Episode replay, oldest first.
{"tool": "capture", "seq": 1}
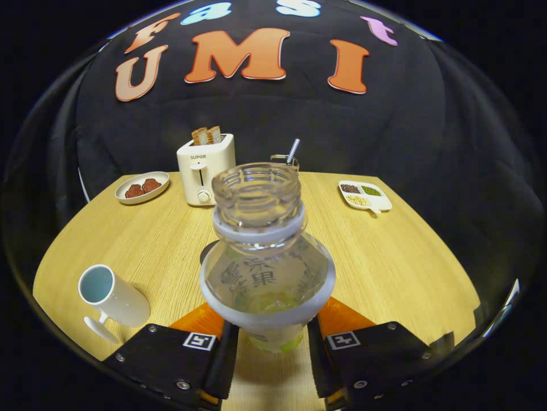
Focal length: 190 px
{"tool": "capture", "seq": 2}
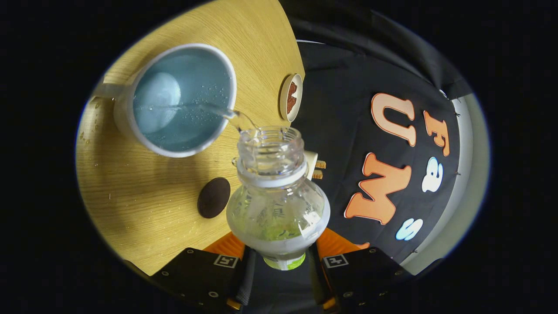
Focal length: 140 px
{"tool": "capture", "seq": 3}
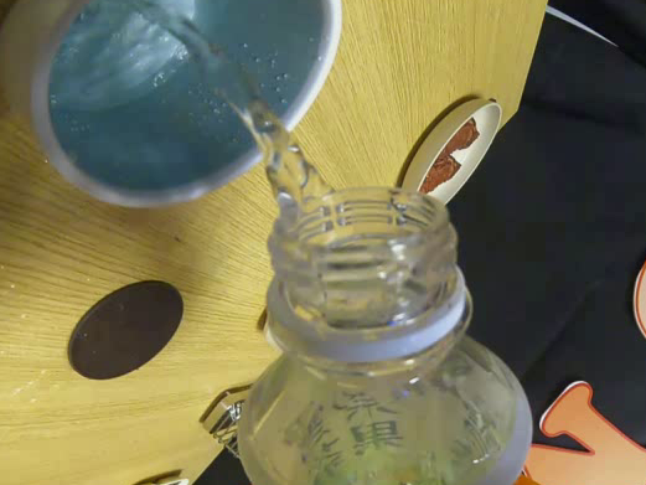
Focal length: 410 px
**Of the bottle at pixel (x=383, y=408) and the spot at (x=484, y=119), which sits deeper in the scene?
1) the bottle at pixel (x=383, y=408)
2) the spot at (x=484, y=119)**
2) the spot at (x=484, y=119)

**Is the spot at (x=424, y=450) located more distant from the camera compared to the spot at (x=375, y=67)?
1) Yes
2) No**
2) No

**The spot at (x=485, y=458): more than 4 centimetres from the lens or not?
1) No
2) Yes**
2) Yes

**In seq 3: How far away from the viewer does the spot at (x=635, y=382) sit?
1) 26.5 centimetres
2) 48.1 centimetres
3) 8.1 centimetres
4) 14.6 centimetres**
2) 48.1 centimetres

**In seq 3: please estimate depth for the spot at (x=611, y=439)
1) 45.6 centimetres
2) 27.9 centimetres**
1) 45.6 centimetres

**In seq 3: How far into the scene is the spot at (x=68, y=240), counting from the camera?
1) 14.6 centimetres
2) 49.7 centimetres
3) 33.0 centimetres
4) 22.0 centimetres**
4) 22.0 centimetres

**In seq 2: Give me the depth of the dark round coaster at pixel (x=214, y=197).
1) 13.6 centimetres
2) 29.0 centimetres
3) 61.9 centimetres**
2) 29.0 centimetres

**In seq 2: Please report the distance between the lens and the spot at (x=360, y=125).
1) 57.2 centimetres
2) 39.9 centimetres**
1) 57.2 centimetres

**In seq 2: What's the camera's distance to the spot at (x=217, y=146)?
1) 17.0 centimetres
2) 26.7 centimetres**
2) 26.7 centimetres

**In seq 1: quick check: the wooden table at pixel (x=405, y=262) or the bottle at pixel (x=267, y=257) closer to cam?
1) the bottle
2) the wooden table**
1) the bottle

